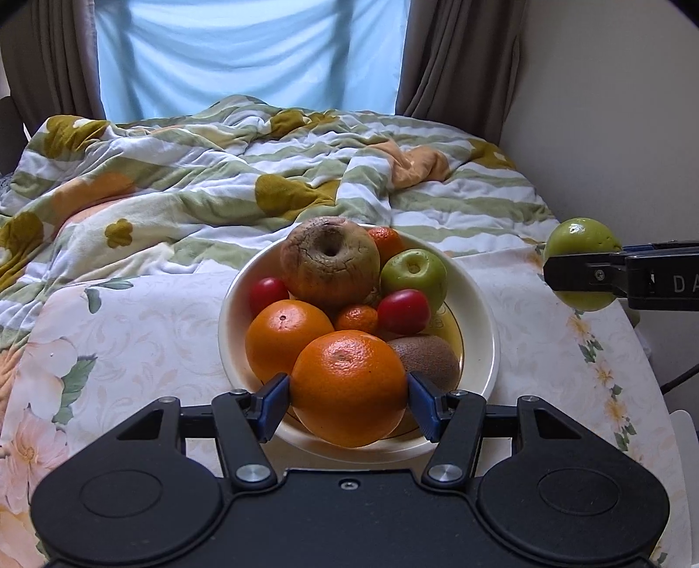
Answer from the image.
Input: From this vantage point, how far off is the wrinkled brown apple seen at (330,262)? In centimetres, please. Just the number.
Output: 21.5
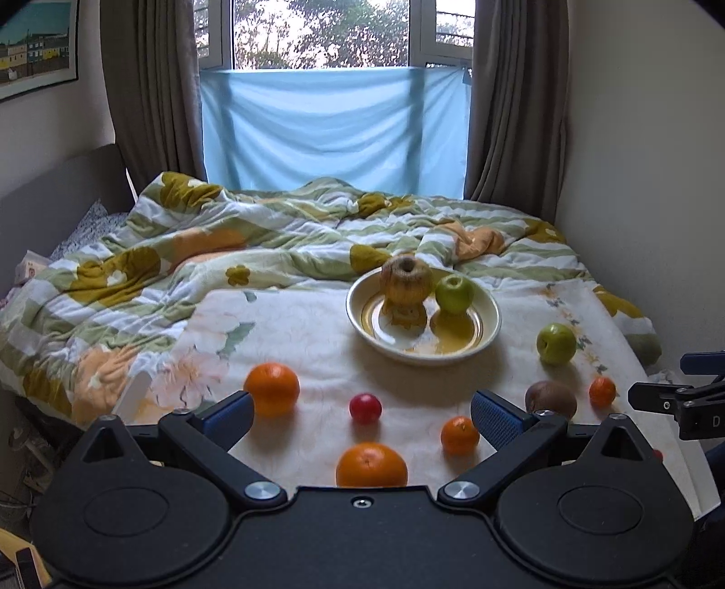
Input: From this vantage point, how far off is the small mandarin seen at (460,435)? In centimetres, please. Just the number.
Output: 28.2
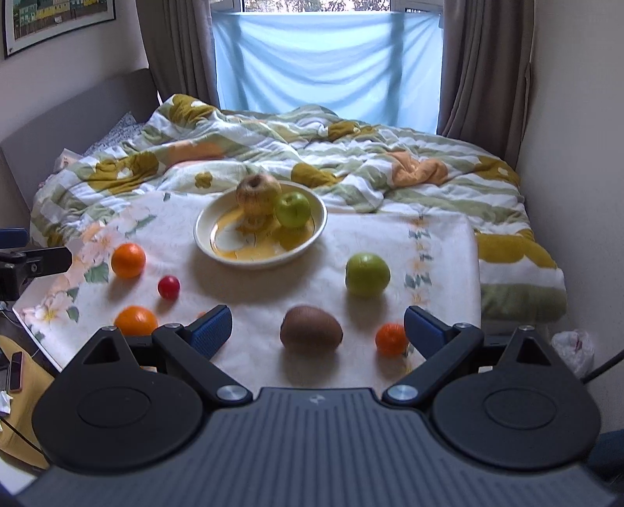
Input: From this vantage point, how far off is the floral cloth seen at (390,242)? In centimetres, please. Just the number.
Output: 42.1
